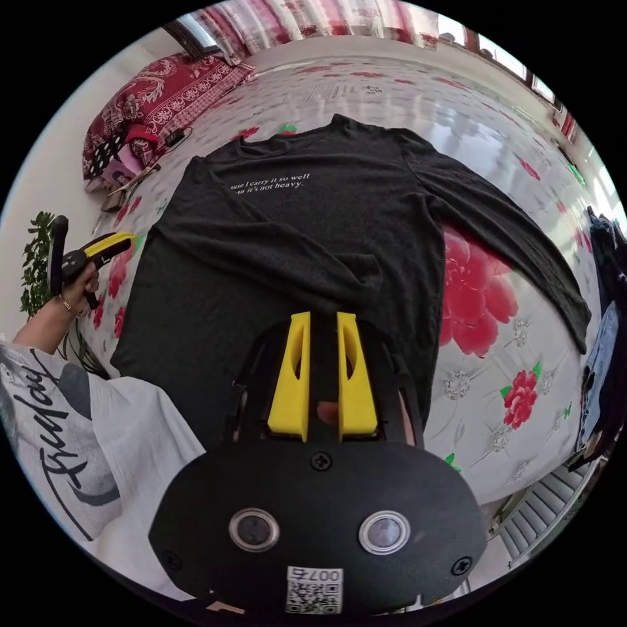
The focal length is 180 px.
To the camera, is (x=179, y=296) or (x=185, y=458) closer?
(x=185, y=458)

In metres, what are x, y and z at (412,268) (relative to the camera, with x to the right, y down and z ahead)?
(0.115, -0.062, 0.193)

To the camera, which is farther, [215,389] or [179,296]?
[179,296]

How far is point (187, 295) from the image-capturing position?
0.851 feet

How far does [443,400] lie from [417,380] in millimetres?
49

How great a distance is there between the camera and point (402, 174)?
211mm

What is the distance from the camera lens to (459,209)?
0.186 m

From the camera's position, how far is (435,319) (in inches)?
6.97

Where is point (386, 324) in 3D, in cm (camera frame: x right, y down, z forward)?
(7.9, 0.4, 19.3)

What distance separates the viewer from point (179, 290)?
0.266 metres

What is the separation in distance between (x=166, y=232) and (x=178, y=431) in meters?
0.388

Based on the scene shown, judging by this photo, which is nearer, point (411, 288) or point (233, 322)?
point (411, 288)

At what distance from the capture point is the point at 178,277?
271mm

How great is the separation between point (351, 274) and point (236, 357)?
17.9 cm

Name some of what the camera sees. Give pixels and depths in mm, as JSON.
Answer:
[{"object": "black long-sleeved shirt", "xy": [293, 260], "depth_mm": 221}]

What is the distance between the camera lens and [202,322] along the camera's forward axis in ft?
0.803

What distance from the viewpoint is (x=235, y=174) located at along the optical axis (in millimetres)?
288

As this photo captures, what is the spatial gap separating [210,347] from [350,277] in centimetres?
21.1
